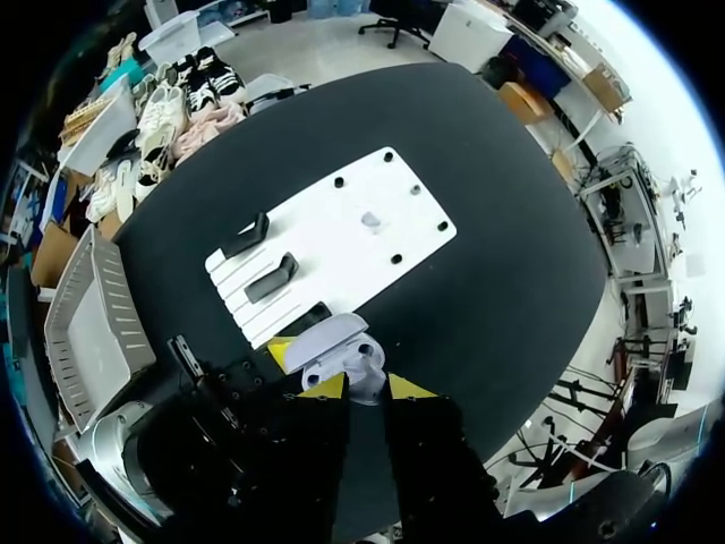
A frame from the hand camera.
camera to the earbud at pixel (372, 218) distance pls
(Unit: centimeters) 25.5 cm
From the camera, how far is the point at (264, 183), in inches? 11.0 in
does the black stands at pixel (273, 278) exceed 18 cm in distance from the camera yes
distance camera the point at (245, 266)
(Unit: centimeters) 26.0 cm
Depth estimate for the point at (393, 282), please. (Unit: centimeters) 29.2 cm
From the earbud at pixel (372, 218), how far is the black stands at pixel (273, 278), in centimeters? 12.5 cm
